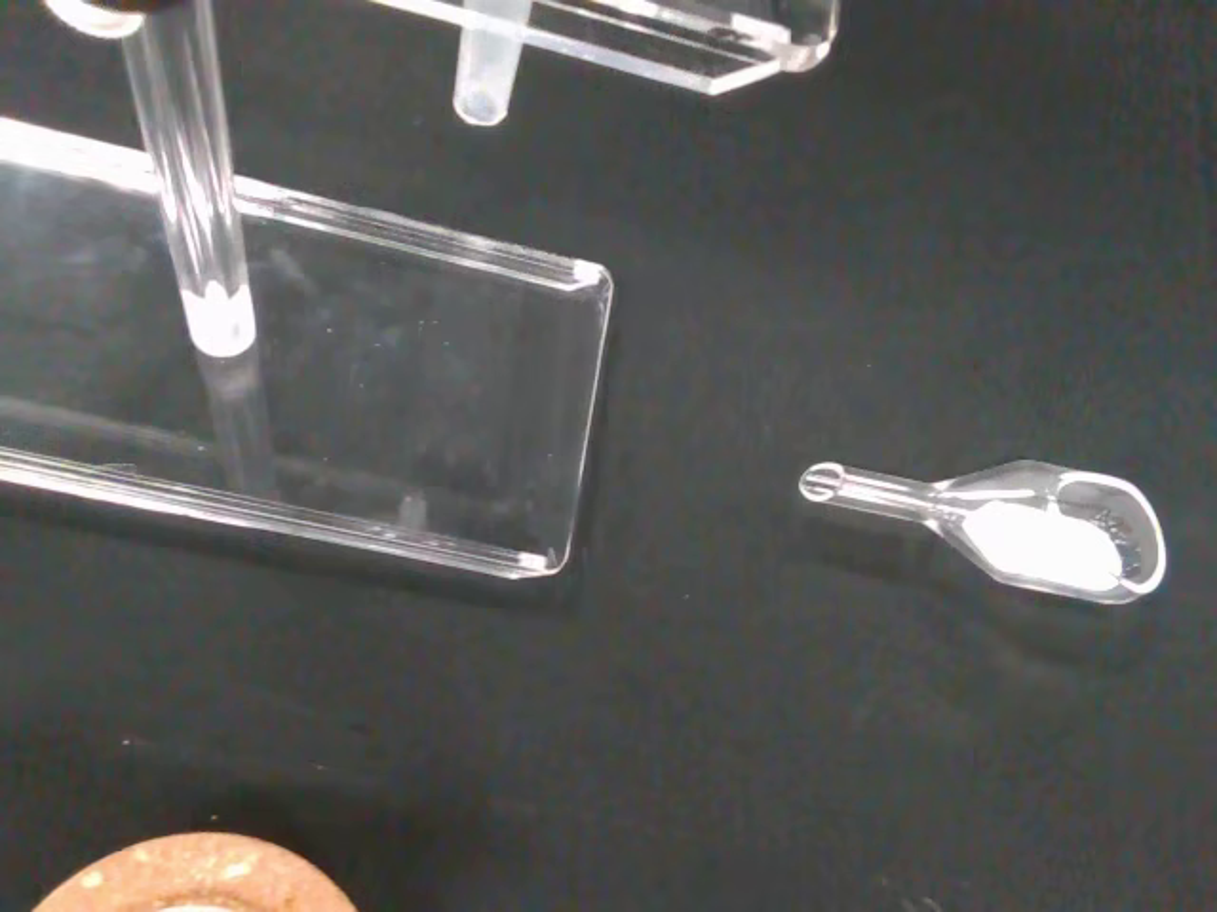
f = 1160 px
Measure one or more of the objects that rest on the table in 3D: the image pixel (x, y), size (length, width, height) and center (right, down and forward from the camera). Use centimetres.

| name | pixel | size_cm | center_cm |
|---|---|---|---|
| clear scoop with white powder | [1033, 525] | [10.2, 3.1, 2.3] | [10.8, 1.8, 32.7] |

